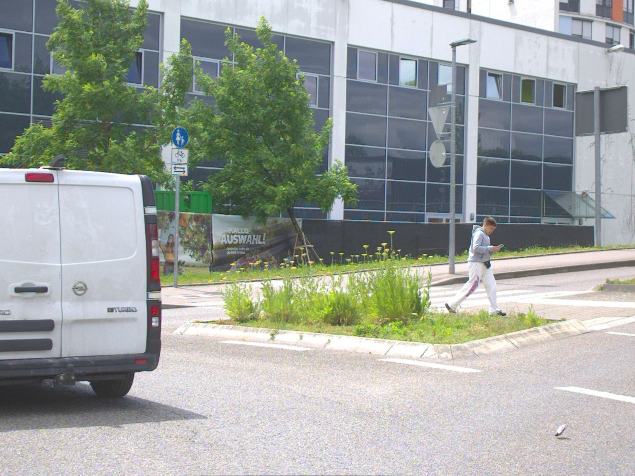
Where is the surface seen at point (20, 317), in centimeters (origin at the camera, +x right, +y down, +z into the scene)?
(-222, 60, 1015)

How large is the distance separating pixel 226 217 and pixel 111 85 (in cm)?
576

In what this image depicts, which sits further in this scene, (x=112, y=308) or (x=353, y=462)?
(x=112, y=308)

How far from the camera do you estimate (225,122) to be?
37449 mm

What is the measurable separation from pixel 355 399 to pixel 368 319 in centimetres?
652

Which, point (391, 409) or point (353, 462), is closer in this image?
point (353, 462)

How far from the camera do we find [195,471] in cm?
835

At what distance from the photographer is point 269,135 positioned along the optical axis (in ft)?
125

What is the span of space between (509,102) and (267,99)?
2080cm

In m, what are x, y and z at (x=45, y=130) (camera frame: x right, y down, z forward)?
(-6.68, -2.63, 33.25)

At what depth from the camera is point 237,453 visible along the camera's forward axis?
9.01 m

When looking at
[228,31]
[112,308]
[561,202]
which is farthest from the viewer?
[561,202]

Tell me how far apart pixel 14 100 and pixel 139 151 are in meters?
8.41

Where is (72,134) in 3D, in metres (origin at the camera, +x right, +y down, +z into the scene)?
(-5.96, -2.50, 32.97)

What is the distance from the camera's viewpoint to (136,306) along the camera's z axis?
10.7m

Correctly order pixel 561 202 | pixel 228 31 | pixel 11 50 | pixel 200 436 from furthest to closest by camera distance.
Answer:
1. pixel 561 202
2. pixel 228 31
3. pixel 11 50
4. pixel 200 436

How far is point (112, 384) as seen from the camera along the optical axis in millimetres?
10552

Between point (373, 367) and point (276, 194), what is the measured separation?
22.1 m

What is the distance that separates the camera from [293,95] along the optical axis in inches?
1454

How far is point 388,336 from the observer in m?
16.7

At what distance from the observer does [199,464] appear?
859 cm

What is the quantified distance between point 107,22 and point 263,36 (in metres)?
12.8

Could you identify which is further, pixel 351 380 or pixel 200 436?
pixel 351 380
